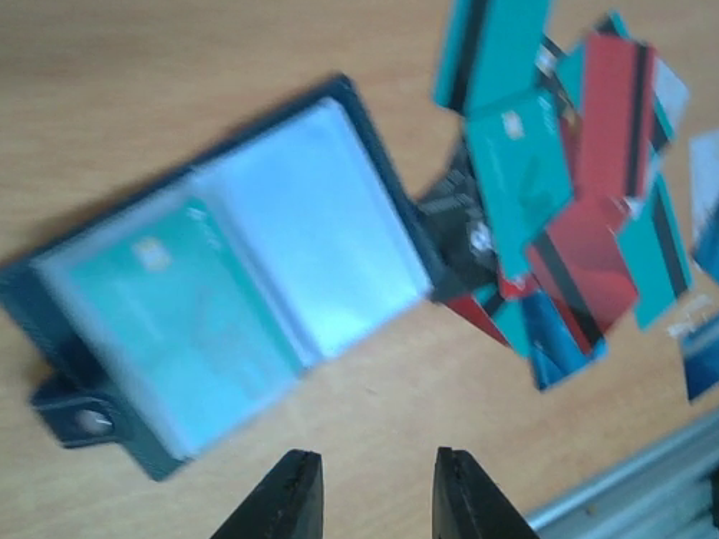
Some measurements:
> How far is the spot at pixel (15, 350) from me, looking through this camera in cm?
20.6
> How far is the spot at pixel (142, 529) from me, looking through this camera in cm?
23.5
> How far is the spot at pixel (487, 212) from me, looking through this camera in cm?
27.9
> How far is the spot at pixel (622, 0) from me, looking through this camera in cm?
29.6
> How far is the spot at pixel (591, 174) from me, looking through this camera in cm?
30.1
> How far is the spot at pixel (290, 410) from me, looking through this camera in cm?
25.5
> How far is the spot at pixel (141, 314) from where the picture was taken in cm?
20.8
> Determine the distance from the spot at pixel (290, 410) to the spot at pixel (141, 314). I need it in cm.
8.3
